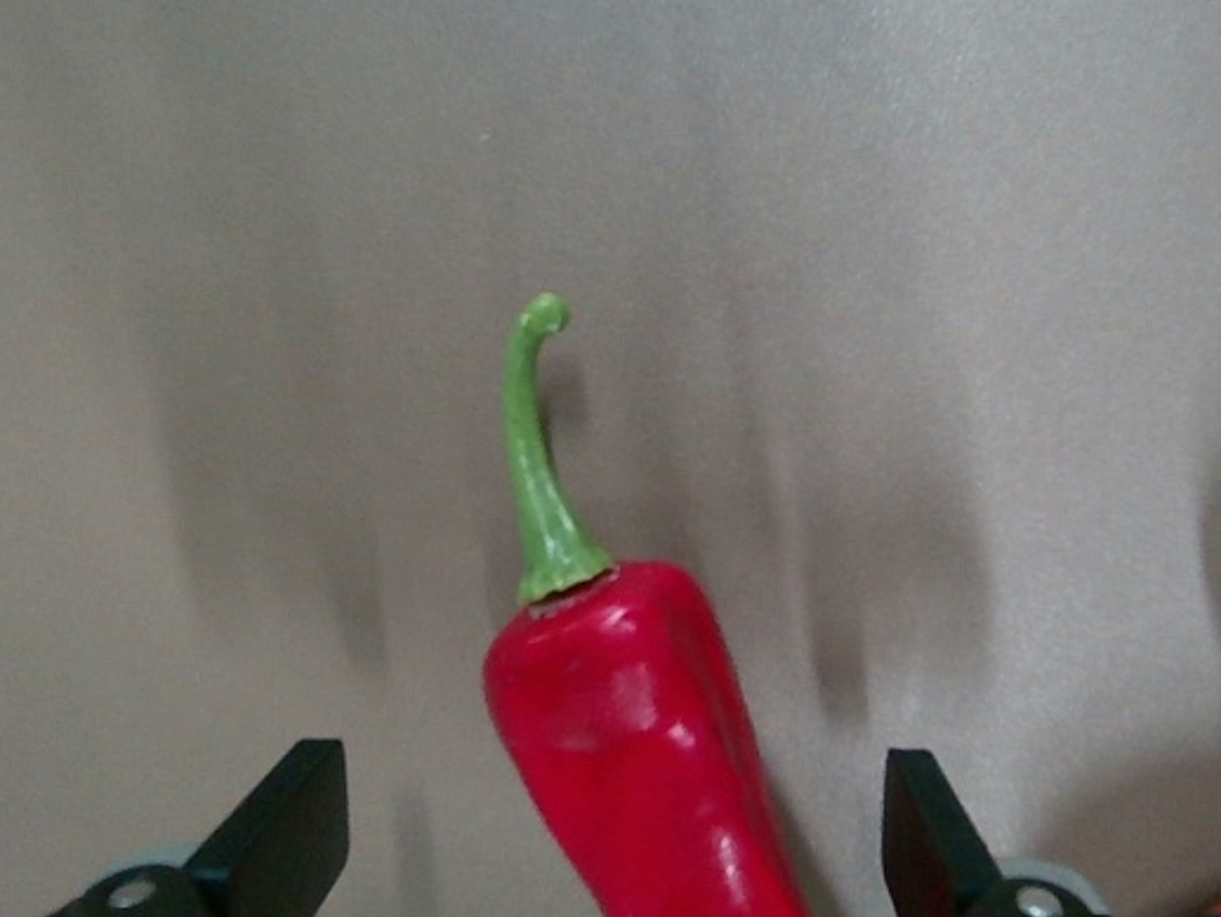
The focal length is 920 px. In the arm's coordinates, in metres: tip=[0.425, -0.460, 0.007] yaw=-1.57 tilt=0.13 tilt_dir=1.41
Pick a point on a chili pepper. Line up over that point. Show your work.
Chili pepper: at (632, 788)
Spot straight below the gripper: (617, 801)
Gap right in the image ≈ 0.008 m
Gap up in the image ≈ 0.013 m
Image right, in the arm's axes = (cos(yaw), sin(yaw)) = (cos(-1.57), sin(-1.57)) = (0.001, -1.000)
Image up, in the arm's axes = (-sin(yaw), cos(yaw)) = (1.000, 0.001)
Move = gap right · image right + gap up · image up = 0.008 · (0.001, -1.000) + 0.013 · (1.000, 0.001) = (0.013, -0.008) m
New position = tip + move = (0.425, -0.460) + (0.013, -0.008) = (0.438, -0.468) m
Distance to move = √(0.013² + (-0.008)²) = 0.015 m
Lined up before moving (within 0.02 m)? 0.015 < 0.02, so yes
